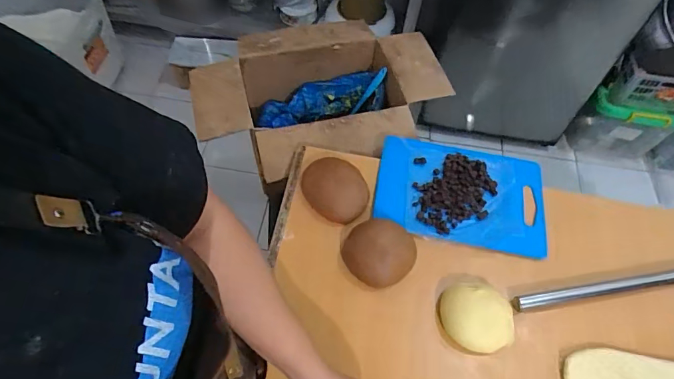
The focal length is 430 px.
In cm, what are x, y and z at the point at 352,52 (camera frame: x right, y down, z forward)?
(3.5, -30.8, 95.8)

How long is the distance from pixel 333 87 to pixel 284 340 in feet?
2.285

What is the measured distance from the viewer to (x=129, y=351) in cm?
23.8

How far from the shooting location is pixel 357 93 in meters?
1.023

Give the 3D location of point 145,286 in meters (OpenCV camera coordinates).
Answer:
(-0.113, 0.057, 0.251)

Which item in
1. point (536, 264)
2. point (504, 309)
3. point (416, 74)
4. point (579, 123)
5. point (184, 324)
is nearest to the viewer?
point (184, 324)

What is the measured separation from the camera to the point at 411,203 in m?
0.727

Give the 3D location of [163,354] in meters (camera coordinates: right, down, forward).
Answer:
(-0.103, 0.098, 0.253)

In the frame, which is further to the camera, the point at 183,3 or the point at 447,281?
the point at 183,3

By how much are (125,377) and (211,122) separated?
0.635 m

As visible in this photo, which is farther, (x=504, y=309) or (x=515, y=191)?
(x=515, y=191)

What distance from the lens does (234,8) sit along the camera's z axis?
5.391 feet

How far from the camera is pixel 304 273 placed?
0.675 metres

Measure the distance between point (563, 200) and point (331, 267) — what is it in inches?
16.64

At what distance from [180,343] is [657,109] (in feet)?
5.674

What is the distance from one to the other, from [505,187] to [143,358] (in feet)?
2.199

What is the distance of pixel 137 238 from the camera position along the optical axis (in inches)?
10.01

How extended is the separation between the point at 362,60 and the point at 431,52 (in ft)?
0.501

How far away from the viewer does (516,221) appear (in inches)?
28.72

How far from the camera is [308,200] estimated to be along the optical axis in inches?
28.37

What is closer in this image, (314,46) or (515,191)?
(515,191)

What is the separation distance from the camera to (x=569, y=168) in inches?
64.86

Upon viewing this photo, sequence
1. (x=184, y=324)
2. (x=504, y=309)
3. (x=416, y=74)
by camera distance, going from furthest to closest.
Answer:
(x=416, y=74), (x=504, y=309), (x=184, y=324)
